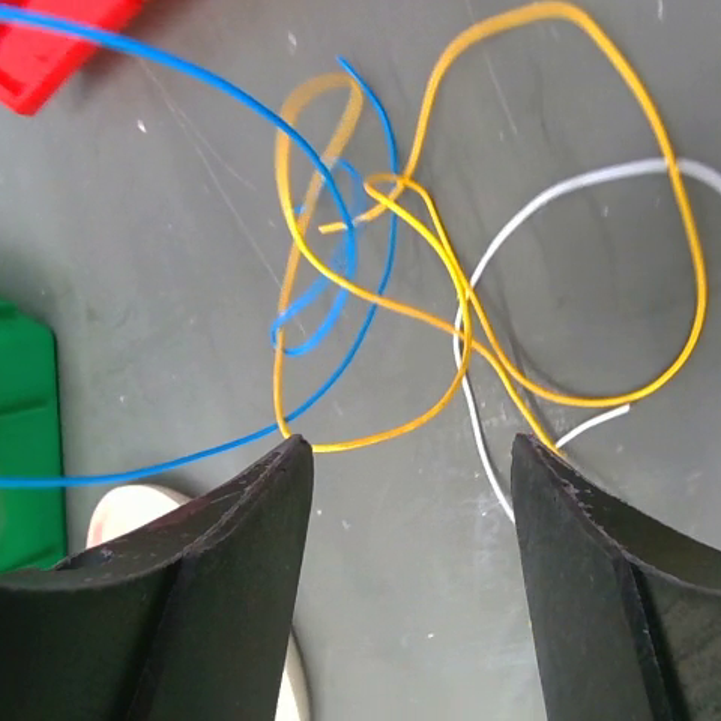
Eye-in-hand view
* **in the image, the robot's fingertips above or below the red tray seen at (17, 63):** below
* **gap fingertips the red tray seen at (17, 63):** 28.2 centimeters
